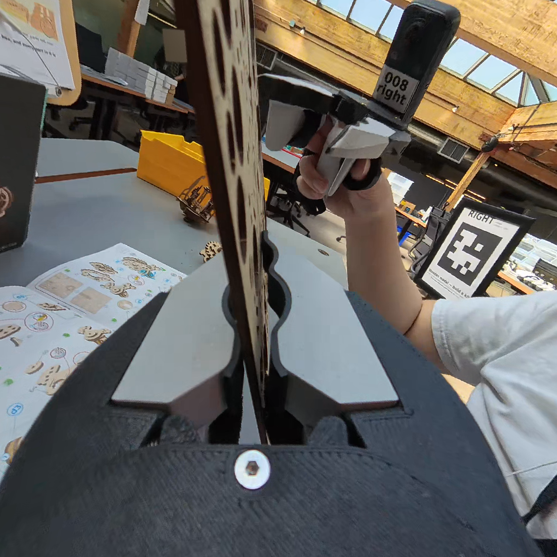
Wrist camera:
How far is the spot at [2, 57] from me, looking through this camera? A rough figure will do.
32 cm
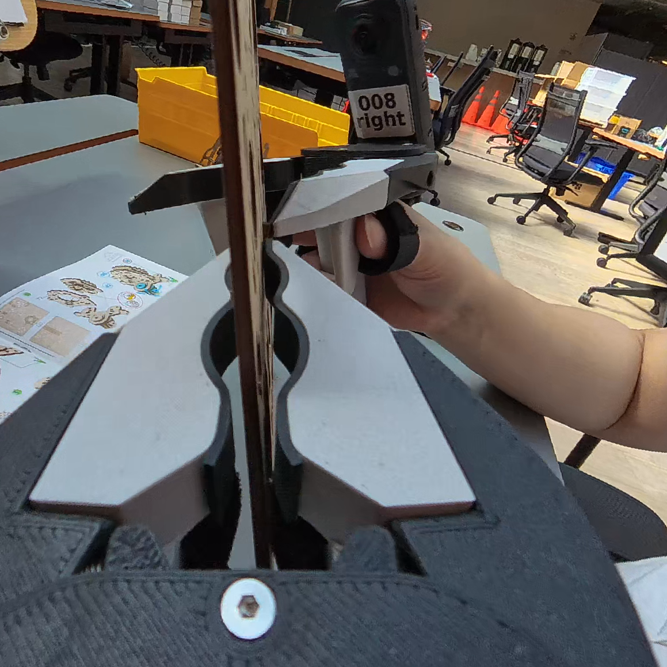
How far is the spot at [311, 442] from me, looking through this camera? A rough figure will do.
8 cm
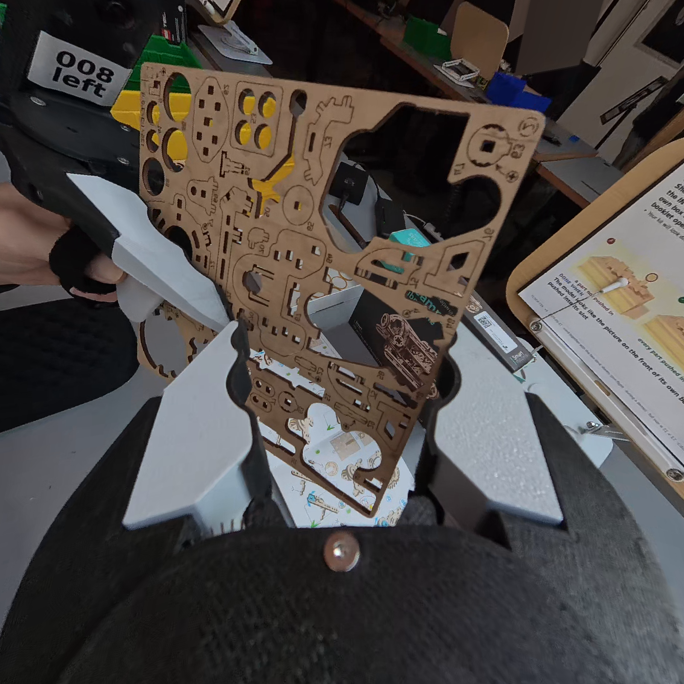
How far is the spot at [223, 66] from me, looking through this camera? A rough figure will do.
86 cm
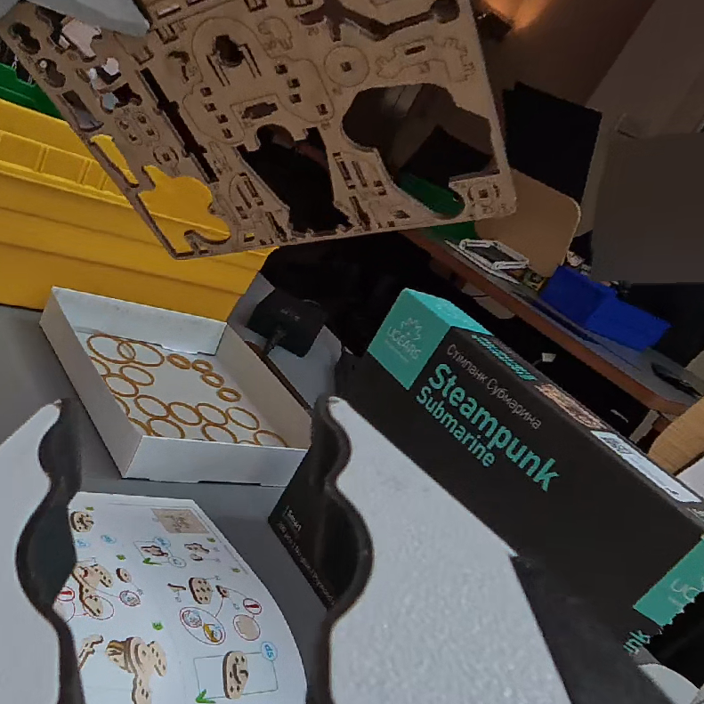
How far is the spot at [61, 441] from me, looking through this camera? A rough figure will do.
11 cm
